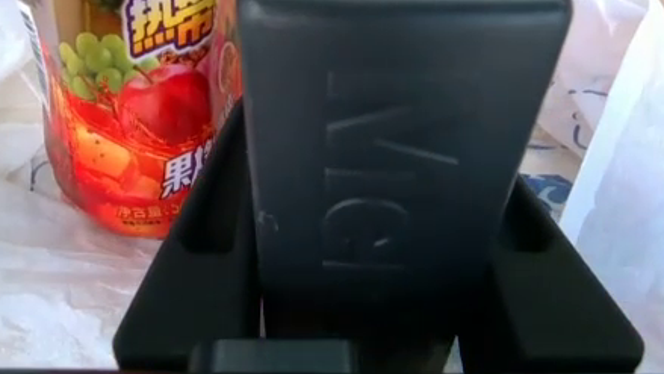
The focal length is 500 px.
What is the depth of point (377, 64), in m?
0.054
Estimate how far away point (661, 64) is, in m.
0.142
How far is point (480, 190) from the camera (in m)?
0.064
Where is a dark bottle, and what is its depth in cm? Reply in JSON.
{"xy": [403, 0], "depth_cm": 5.1}
